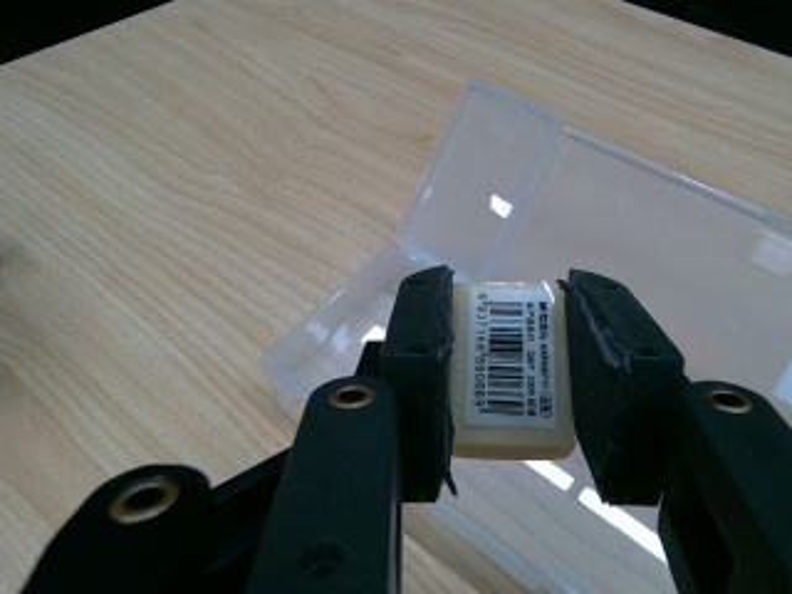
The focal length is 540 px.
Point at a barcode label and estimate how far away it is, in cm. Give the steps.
Position in the image: (511, 370)
Endpoints: (471, 355), (553, 355)
Size in pixels = 553 − 471 = 82 px
True size ≈ 1.5 cm
Distance = focal length × true size / size in pixels = 540 × 1.5 / 82 = 9.9 cm
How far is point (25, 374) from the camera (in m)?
0.200
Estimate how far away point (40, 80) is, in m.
0.318
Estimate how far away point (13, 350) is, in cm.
20.6
